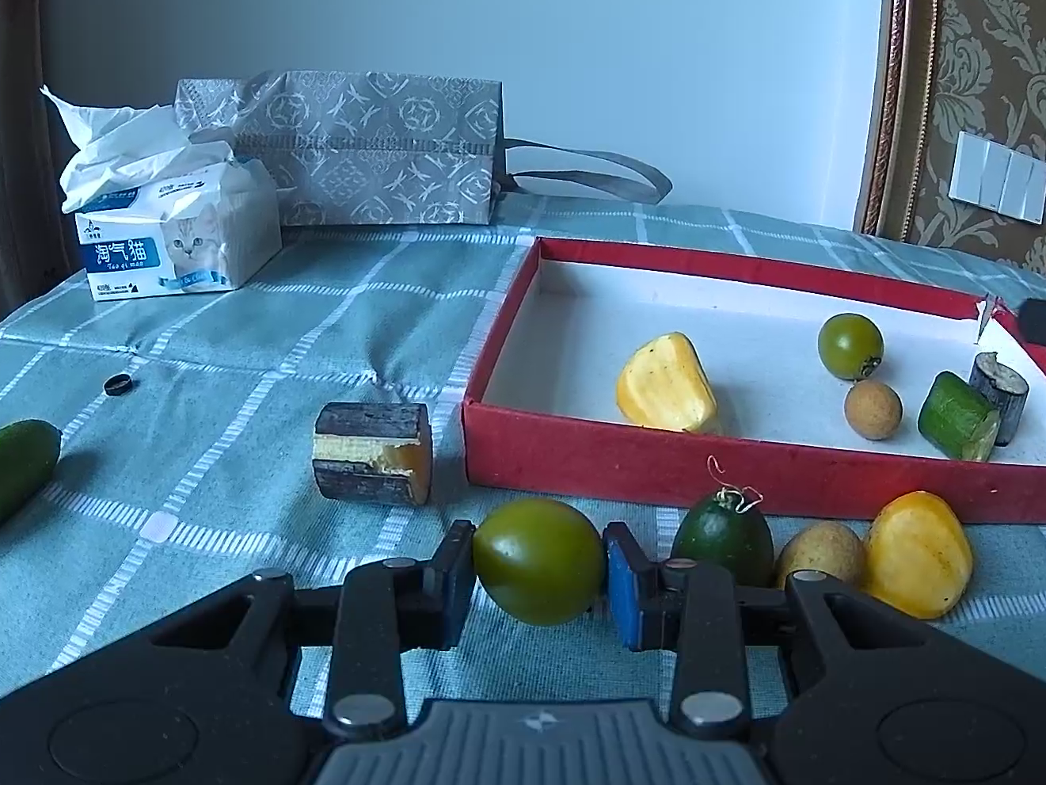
Is the green tomato more than 20 millimetres in width? True or false?
True.

Estimate the distance that separates the tissue pack @ (178, 238) and the teal checked tablecloth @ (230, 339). Answer in mm. Leave out the unit.
100

Which has the larger distance to the camera, the red tray or the green tomato?
red tray

If I'm looking through this camera, how far away is the tissue pack? Answer in mm. Leave out the unit.
322

